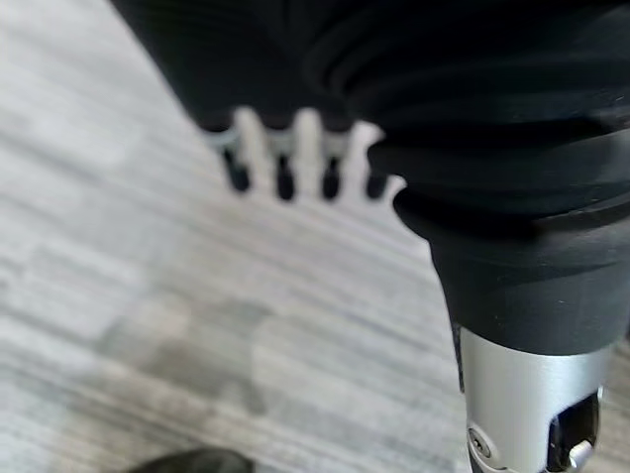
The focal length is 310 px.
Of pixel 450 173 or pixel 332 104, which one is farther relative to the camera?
pixel 332 104

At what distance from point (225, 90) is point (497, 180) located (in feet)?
0.307

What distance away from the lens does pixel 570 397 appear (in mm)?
80

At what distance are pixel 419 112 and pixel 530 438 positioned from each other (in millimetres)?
97

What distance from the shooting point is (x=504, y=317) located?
3.05 inches

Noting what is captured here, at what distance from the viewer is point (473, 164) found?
0.061 meters

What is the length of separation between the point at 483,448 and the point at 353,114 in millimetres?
113

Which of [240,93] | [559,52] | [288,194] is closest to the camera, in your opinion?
[559,52]

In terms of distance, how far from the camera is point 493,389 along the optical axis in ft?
0.288

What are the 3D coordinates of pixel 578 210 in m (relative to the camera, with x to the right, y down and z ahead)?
(0.053, -0.005, 0.062)

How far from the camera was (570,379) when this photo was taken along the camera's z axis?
7.8 centimetres

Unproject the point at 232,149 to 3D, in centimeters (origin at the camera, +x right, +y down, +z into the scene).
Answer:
(-4.1, -4.3, 15.8)

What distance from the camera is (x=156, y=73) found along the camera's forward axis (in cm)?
35.7

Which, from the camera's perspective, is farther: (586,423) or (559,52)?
(586,423)

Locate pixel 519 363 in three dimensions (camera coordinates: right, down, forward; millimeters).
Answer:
(55, 34, 81)

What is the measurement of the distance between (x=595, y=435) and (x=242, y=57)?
0.151 metres

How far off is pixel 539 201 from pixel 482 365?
0.171 feet

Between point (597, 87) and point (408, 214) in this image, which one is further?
point (408, 214)

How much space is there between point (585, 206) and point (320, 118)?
0.105 m

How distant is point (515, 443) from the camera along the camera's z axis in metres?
0.090

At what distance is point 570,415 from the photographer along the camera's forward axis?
0.083 m

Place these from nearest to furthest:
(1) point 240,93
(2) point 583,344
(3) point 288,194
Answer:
(2) point 583,344, (1) point 240,93, (3) point 288,194

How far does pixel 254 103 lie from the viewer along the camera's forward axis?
0.116m
